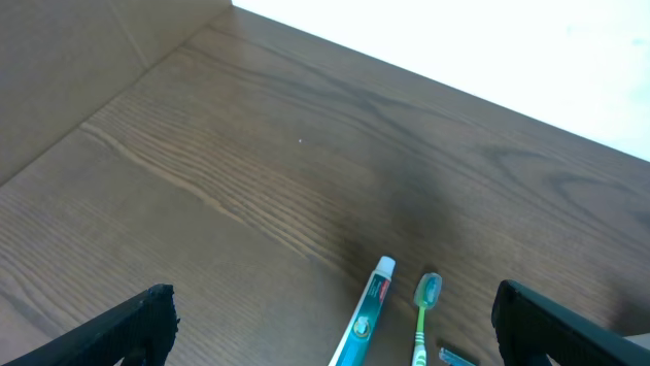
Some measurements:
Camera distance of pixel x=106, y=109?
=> 48.8 centimeters.
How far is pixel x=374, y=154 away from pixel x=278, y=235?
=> 16.9 centimeters.
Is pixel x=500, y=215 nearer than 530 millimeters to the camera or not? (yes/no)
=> Yes.
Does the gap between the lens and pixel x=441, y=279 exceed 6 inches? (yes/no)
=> Yes.
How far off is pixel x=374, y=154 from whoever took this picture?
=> 45.2 centimeters.
